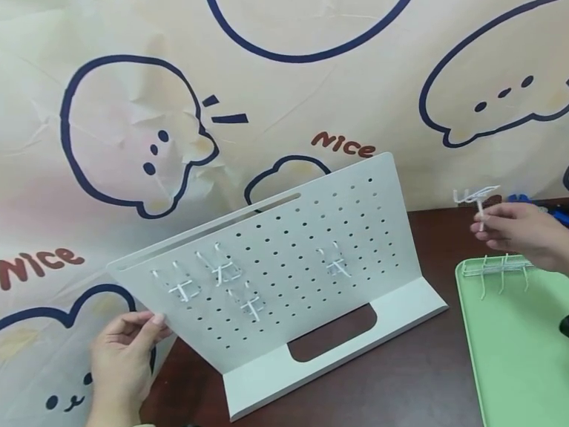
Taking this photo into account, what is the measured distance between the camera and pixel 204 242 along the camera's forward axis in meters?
0.443

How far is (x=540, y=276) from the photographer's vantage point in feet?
1.576

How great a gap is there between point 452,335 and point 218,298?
1.111ft

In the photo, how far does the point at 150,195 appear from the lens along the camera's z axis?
611 millimetres

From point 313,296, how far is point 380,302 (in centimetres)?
11.6

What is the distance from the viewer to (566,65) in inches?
17.72

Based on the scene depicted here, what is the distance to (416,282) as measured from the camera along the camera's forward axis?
0.562 metres

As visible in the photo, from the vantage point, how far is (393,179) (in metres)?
0.459

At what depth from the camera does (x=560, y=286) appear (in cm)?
45.5

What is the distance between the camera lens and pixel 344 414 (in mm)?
454

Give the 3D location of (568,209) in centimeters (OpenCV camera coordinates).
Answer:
(51.5, -0.9, 55.4)

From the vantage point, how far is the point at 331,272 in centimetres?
51.4

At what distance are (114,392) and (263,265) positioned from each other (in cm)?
21.2

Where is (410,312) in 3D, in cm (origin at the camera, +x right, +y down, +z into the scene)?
(19.4, 17.2, 52.3)

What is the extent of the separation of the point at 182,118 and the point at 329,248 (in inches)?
13.77

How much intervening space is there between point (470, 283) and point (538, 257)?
7.47 inches

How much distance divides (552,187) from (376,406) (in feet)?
1.732

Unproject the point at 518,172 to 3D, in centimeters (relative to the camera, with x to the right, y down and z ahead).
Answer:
(43.2, -8.8, 58.9)
